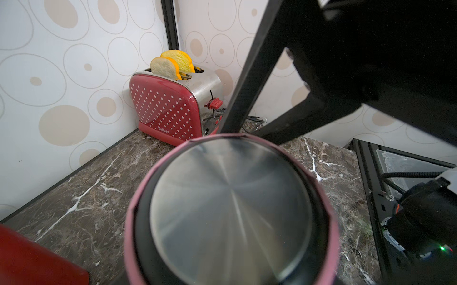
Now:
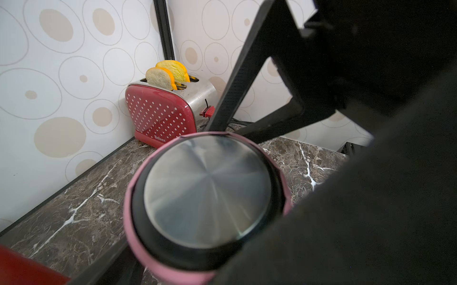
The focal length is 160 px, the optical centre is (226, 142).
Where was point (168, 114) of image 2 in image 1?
[172, 105]
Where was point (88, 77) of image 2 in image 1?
[92, 65]
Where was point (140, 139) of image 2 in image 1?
[144, 130]
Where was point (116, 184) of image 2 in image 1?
[119, 174]
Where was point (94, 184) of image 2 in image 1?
[97, 173]
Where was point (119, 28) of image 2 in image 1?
[124, 17]
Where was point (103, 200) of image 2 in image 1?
[106, 189]
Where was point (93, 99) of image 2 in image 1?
[98, 89]
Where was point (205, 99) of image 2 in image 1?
[210, 90]
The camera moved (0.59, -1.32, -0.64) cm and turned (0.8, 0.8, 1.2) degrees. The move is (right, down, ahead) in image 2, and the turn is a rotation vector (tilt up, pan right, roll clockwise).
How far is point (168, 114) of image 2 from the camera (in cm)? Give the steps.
Same point in image 1: (172, 105)
Lens distortion: small
Without the rotation = (172, 105) rotated by (-0.8, -0.8, -1.2) degrees = (169, 108)
Disparity in y = 108 - 114 = -6 px, too small to triangulate
Estimated depth ≈ 42.2 cm
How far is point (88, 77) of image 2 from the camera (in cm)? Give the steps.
Same point in image 1: (92, 65)
Lens distortion: small, but non-square pixels can throw off triangulation
Estimated depth ≈ 44.5 cm
